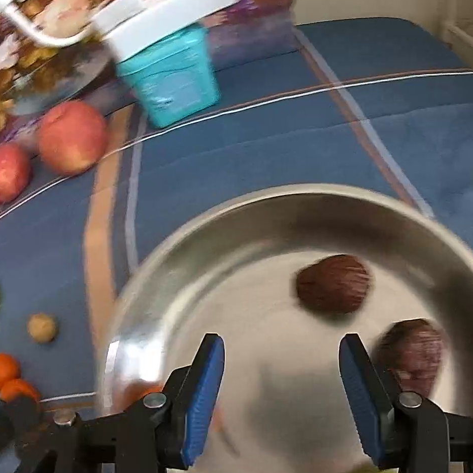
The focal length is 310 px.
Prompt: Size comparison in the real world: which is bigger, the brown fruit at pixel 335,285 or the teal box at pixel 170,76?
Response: teal box

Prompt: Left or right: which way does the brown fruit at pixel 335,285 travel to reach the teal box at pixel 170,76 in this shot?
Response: left

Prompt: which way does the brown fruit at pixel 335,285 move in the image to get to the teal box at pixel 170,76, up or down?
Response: up

